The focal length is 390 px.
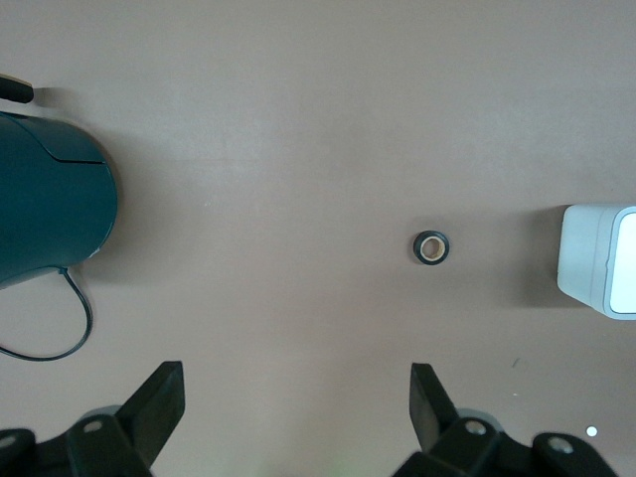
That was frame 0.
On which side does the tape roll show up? right
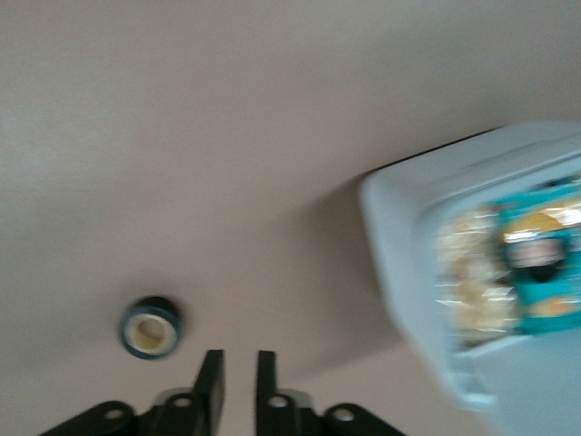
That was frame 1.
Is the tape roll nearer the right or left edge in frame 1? left
